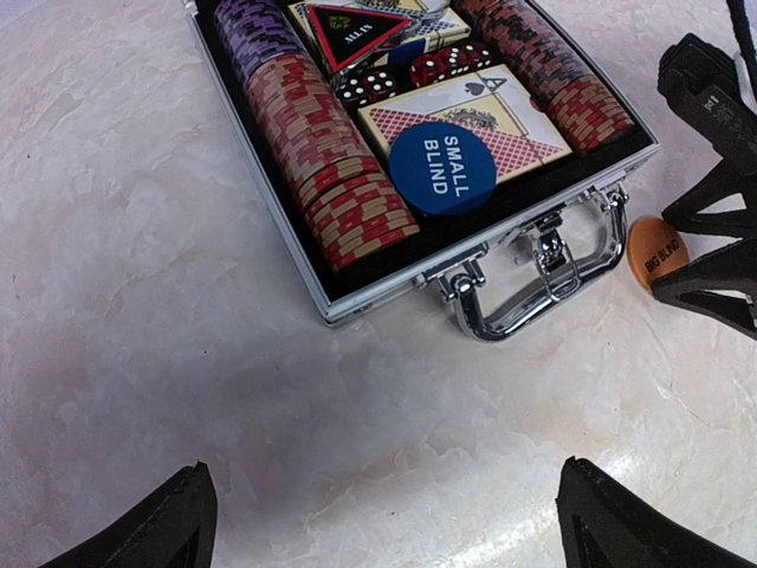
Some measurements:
**Question:** The metal handle located at (563, 275): how far in front of the fingers, along the direction the hand points? I need it in centimetres. Round it. Spell it out.
**Answer:** ten centimetres

**Question:** How should I move — left/right, up/down — so the gripper aims at the orange disc located at (658, 253)? I need it in centimetres. Round it. Spell it out.
**Answer:** right by sixteen centimetres, up by one centimetre

**Question:** Gripper needs to face the red triangle located at (390, 24). What's the shift across and up/down? I need it in centimetres. Round it. Spell it out.
**Answer:** right by one centimetre, up by thirteen centimetres

**Question:** Is it a move to the right to line the TCP up with the metal handle located at (563, 275)?
**Answer:** yes

**Question:** 7 centimetres forward along the gripper axis — would that still leave it short of the orange disc located at (658, 253)?
**Answer:** yes

**Question:** How far is the red triangle located at (390, 24) from where the picture was taken? I need it in centimetres. Round it. Spell it out.
**Answer:** nineteen centimetres

**Question:** In the camera's picture, would you move the gripper up or down to point at the metal handle located at (563, 275)?
**Answer:** up

